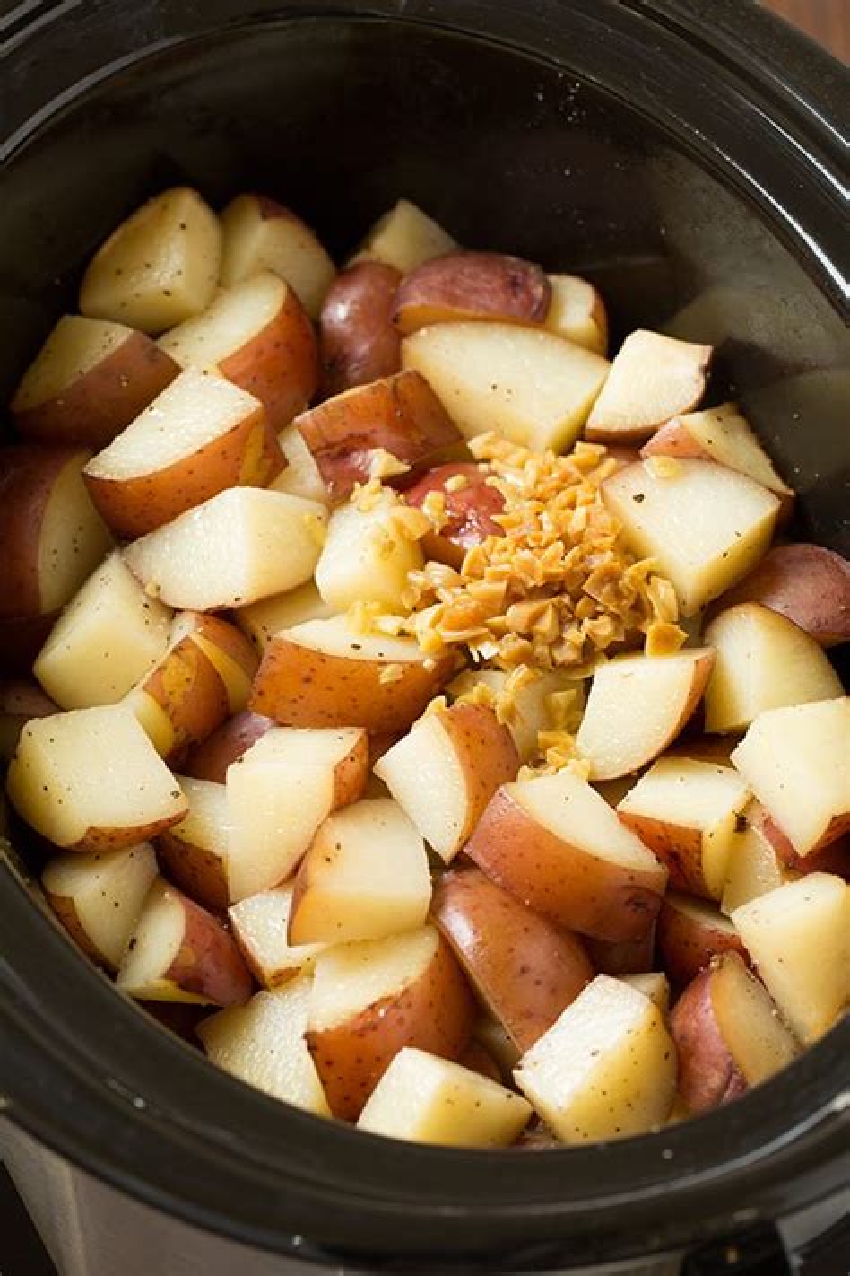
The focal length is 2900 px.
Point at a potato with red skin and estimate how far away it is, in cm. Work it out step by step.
Pixel: (569, 858)
Endpoints: (488, 804), (655, 916)
Size in pixels = sqrt((655 - 488)^2 + (916 - 804)^2) = 201 px
Physical size: about 4.5 cm
Distance from the camera = focal length * physical size / size in pixels = 2900 * 4.5 / 201 = 64.9 cm
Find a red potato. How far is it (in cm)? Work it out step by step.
Pixel: (345, 679)
Endpoints: (257, 675), (447, 681)
Size in pixels = sqrt((447 - 257)^2 + (681 - 675)^2) = 190 px
Physical size: about 4.4 cm
Distance from the camera = focal length * physical size / size in pixels = 2900 * 4.4 / 190 = 67.2 cm
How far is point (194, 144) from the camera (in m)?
0.76
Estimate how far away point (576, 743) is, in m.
0.68
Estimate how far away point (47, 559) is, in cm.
71.0
